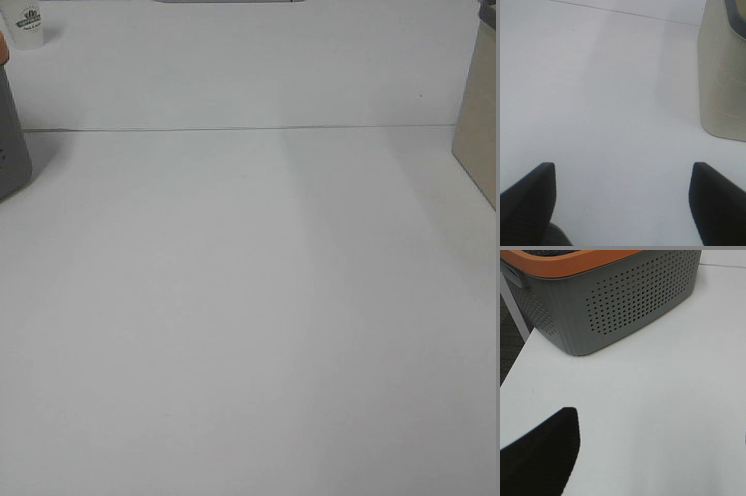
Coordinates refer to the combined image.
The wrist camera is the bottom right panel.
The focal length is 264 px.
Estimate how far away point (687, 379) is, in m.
0.452
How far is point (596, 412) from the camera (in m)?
0.403
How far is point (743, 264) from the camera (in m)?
0.715
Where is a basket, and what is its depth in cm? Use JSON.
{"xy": [631, 297], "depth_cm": 44.9}
